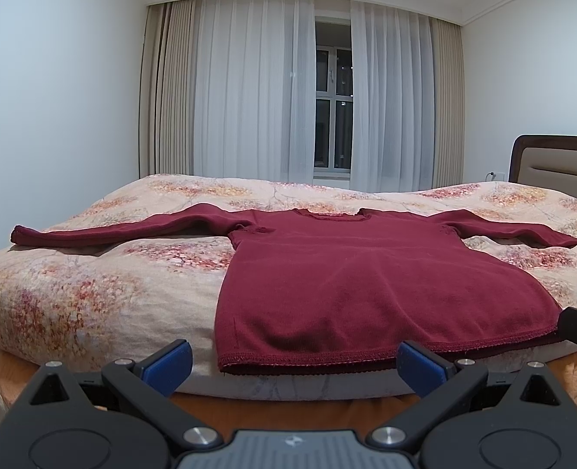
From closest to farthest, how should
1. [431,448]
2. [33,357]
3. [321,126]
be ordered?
1. [431,448]
2. [33,357]
3. [321,126]

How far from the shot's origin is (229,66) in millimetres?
2707

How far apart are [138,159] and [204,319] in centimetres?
291.0

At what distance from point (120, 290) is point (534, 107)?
2720mm

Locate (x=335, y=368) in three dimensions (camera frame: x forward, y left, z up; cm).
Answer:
(23.7, -3.7, -10.5)

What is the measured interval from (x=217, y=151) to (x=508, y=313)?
2.884m

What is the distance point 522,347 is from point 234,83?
3.022m

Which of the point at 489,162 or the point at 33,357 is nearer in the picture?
the point at 33,357

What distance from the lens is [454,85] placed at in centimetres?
276.8

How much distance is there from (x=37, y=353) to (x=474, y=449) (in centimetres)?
37.6

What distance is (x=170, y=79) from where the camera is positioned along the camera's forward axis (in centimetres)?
265.4

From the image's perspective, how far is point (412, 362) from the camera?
0.113 metres

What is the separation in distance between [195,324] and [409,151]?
10.245 ft

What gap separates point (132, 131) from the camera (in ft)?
8.377

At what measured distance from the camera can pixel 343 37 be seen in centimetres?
302.9

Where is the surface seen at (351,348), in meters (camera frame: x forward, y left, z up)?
(0.243, -0.051, -0.091)

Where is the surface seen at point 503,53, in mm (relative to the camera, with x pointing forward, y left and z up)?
(2012, -1848, 1656)

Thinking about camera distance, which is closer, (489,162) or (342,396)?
(342,396)

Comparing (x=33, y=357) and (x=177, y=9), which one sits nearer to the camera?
(x=33, y=357)

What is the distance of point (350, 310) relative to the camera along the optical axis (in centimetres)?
26.9

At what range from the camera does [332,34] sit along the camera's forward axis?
300.0 cm

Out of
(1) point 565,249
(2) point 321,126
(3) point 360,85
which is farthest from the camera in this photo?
(2) point 321,126

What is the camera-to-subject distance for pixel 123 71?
7.304ft
